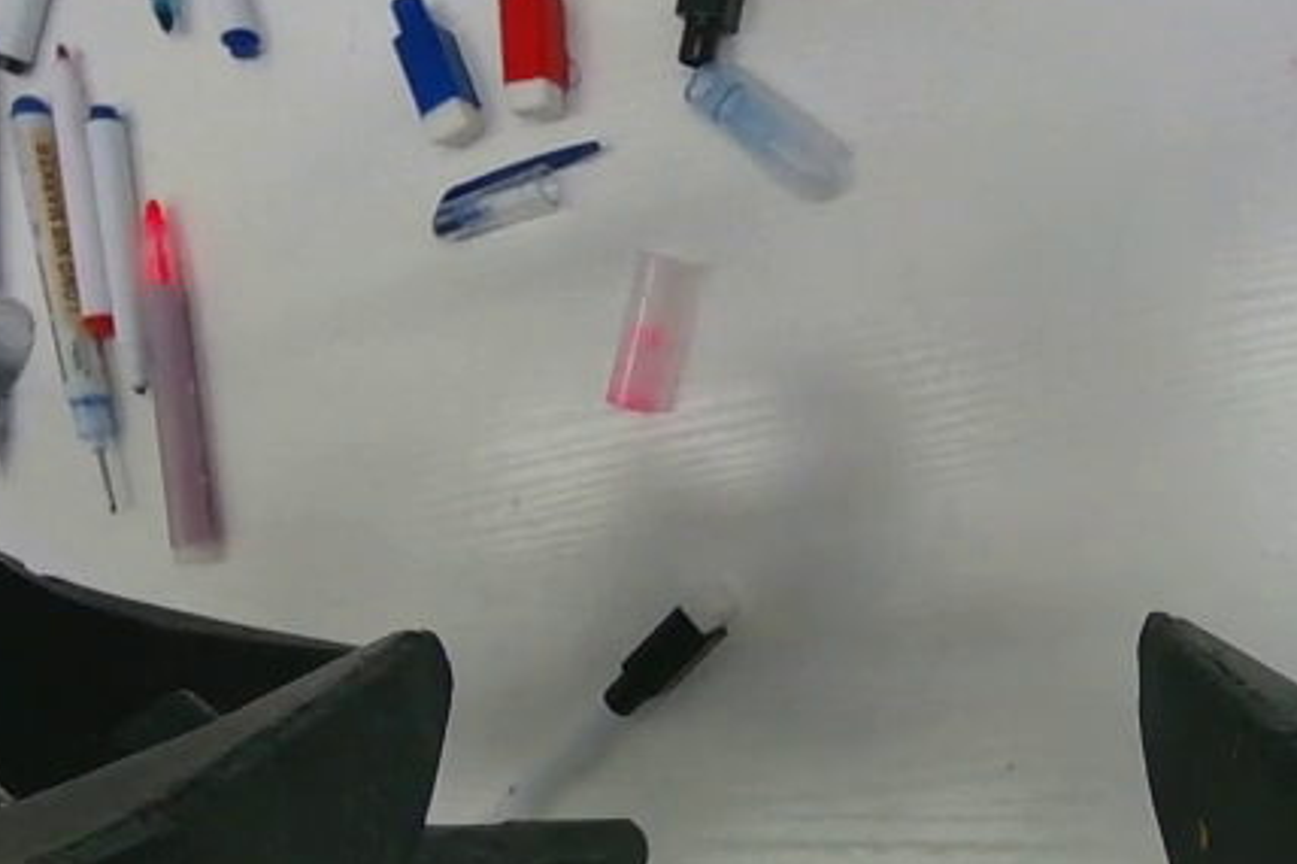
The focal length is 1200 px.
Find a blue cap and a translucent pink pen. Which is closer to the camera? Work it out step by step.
Blue cap: pixel (431, 53), depth: about 30.7 cm
Translucent pink pen: pixel (168, 301), depth: about 33.9 cm
Comparison: 30.7 < 33.9
Answer: blue cap
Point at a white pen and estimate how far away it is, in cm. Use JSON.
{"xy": [19, 22], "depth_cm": 35.2}
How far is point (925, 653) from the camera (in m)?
0.281
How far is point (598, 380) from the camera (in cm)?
30.5
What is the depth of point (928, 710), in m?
0.281
